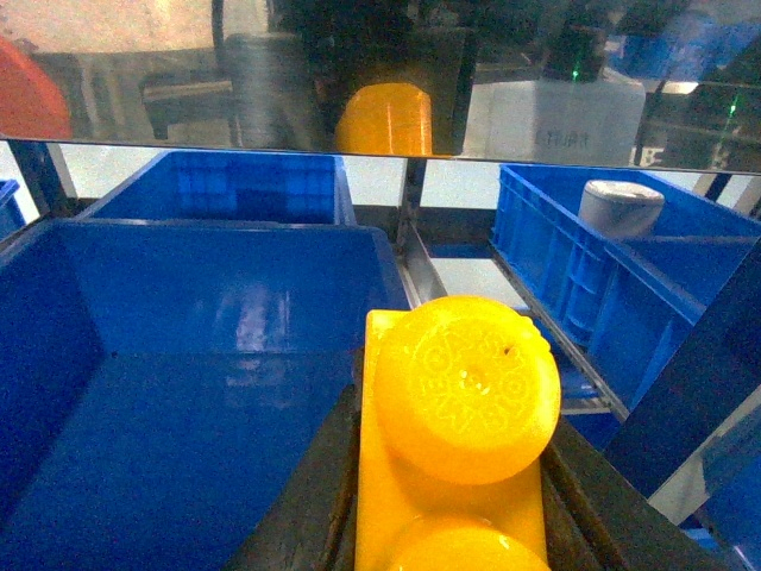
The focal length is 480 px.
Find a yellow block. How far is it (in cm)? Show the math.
Location: (460, 397)
Endpoints: (362, 431), (548, 438)
Size in pixels = sqrt((548 - 362)^2 + (438 - 431)^2) = 186 px
Physical size ≈ 2.9 cm
Depth = focal length * physical size / size in pixels = 480 * 2.9 / 186 = 7.5 cm
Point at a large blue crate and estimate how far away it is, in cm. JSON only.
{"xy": [178, 353], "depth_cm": 58.6}
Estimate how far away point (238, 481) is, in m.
0.445
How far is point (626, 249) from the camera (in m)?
0.557
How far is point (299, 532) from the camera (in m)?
0.063
